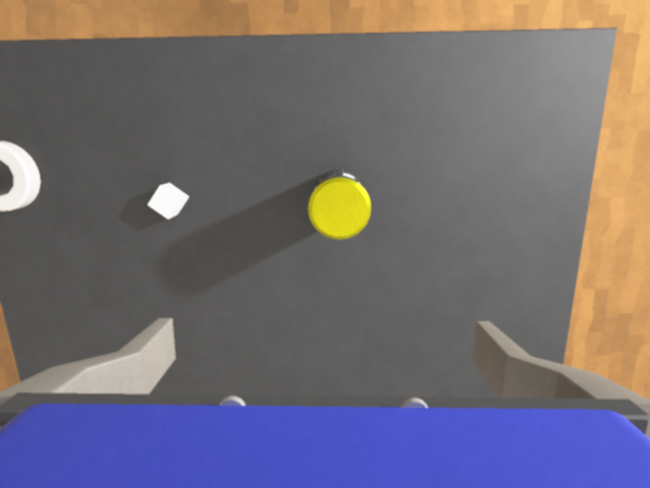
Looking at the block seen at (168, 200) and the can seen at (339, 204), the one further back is the block.
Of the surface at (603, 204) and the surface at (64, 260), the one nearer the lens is the surface at (64, 260).
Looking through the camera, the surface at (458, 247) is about 54.1 centimeters away.
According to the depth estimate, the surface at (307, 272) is 55.3 centimeters from the camera.
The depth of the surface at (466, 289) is 55.7 centimeters.
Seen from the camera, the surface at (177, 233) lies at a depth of 54.0 centimeters.
